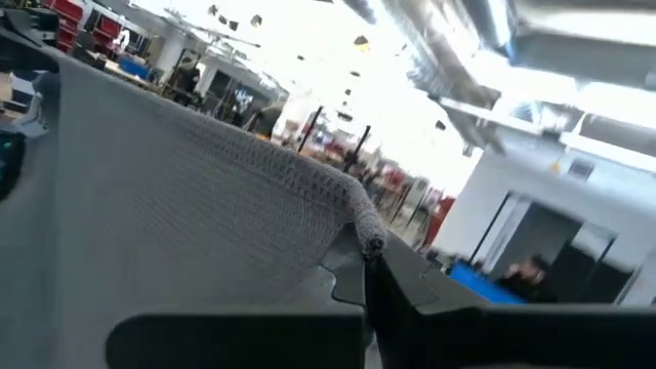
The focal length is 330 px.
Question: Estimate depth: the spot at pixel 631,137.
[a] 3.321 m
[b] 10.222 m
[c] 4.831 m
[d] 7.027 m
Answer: a

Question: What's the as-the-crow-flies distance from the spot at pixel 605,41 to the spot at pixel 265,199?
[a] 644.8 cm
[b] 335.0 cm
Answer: b

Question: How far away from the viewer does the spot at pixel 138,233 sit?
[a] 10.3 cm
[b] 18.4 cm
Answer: b

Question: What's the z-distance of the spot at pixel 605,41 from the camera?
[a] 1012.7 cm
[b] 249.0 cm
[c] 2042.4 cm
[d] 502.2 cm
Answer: b

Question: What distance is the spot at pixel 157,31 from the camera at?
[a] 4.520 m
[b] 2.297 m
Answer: a

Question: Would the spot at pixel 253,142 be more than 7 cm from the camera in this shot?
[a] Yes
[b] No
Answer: a

